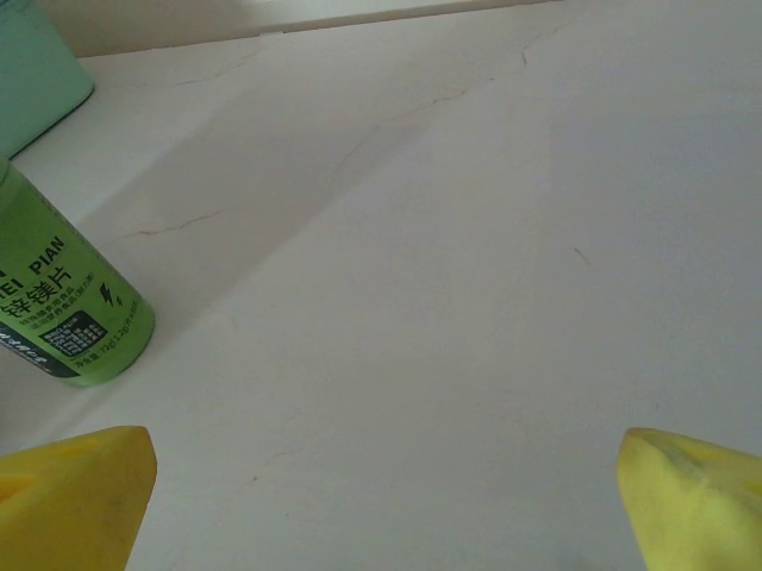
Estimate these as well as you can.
To get my fingers lined up with the green can, which way and how far do I move sideways?
Options: 12 cm to the right | 12 cm to the left
-> 12 cm to the left
Along the tool's pointing axis, how far past the tip is the green can?
Options: 17 cm | 8 cm
-> 8 cm
